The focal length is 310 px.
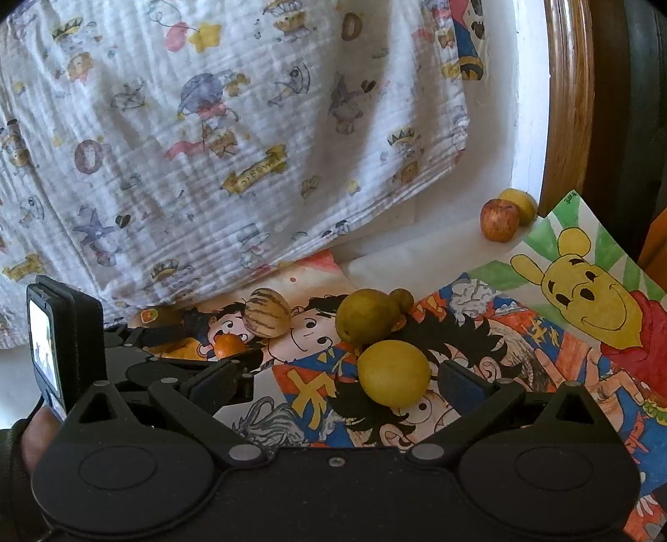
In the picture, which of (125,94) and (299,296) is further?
(299,296)

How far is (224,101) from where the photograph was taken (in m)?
0.233

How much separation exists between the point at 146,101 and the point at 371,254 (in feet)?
1.115

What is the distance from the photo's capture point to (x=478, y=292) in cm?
34.4

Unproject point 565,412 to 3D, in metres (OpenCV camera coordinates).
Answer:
(0.067, 0.036, 0.068)

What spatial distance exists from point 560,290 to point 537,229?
0.375 ft

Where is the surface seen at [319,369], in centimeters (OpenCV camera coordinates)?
(-1.6, 7.9, 29.5)

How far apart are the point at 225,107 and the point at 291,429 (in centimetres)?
29.1

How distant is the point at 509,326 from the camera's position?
0.297 m

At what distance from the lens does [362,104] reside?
0.305 m

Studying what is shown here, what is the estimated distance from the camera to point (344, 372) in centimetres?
29.1

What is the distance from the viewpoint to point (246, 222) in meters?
0.312

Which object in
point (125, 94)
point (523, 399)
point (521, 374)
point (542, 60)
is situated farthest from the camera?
point (542, 60)

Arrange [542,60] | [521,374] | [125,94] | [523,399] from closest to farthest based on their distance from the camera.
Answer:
[523,399]
[125,94]
[521,374]
[542,60]

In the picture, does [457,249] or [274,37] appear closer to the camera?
[274,37]

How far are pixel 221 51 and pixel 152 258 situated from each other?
220mm

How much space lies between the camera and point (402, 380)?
23.4cm

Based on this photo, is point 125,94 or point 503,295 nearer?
point 125,94

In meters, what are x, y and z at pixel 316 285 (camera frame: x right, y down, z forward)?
(-0.025, -0.003, 0.393)

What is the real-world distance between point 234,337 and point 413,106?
1.058ft

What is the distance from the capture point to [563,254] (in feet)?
1.204

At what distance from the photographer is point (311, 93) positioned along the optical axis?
257 millimetres

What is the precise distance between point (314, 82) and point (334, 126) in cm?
6.2
